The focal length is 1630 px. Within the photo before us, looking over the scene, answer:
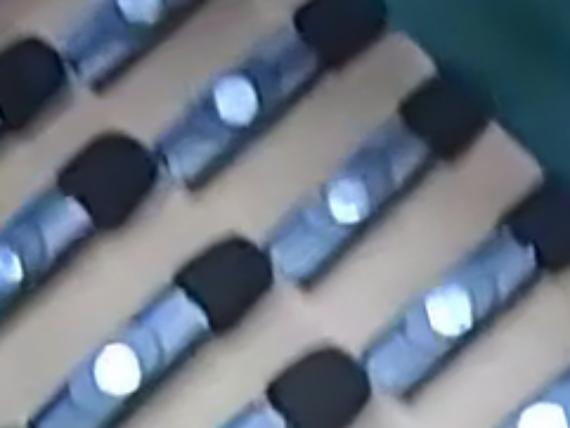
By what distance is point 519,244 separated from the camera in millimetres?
376

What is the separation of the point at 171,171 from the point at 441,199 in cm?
6.5

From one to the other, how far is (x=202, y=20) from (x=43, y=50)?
39 mm

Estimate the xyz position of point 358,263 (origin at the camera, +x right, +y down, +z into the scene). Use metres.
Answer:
(0.017, 0.011, 0.379)

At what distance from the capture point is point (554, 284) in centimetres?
37.0

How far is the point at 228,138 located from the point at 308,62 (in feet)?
0.09

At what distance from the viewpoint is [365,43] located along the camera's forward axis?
402mm

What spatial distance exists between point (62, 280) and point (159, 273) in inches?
0.90

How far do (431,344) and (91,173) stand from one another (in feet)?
0.29

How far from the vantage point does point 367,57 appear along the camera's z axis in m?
0.40

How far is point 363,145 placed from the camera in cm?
38.8

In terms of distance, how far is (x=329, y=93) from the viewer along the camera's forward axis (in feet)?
1.31

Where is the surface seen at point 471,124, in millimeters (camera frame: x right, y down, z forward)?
(45, -22, 390)

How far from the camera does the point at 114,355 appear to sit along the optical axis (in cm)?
36.6

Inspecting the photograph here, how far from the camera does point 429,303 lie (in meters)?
0.37

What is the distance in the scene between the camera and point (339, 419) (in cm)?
36.8

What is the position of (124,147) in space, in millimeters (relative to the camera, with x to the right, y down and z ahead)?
(-38, -16, 392)

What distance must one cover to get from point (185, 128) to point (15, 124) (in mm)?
42
